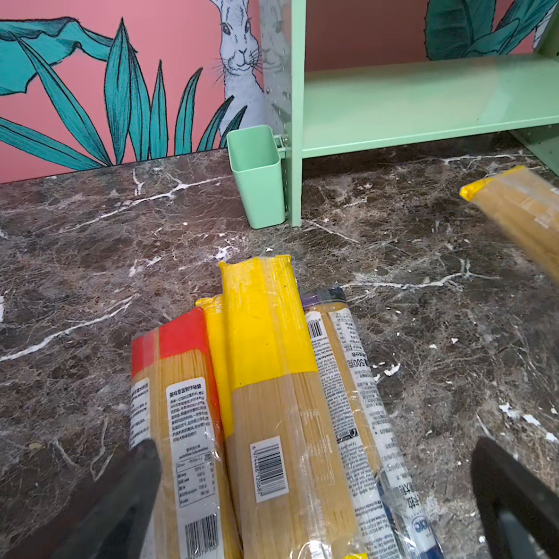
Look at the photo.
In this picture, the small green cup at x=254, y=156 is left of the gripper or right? left
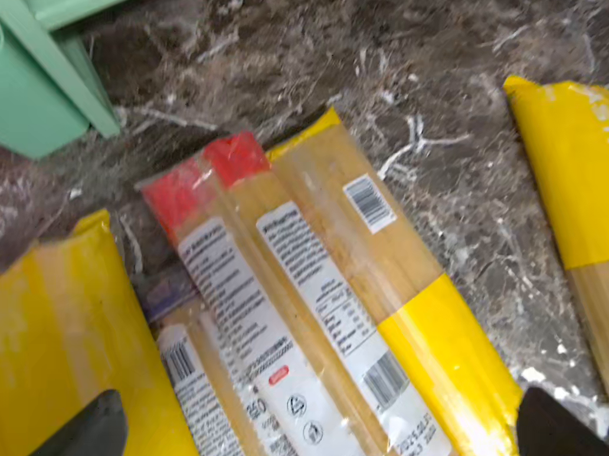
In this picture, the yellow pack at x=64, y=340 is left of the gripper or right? left
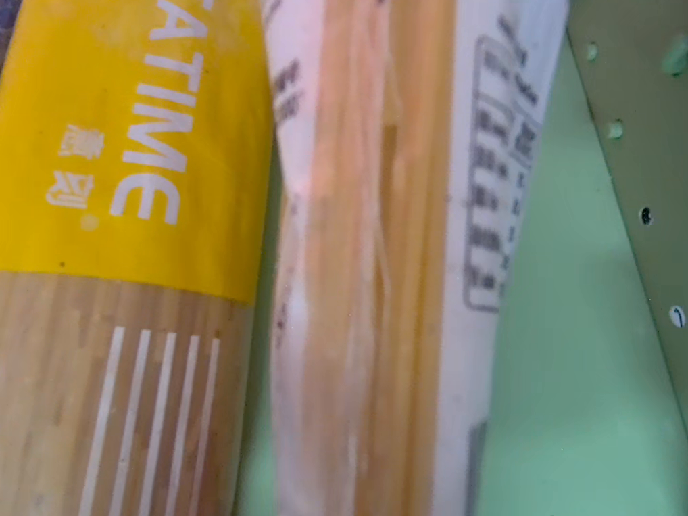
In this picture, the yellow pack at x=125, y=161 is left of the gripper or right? left
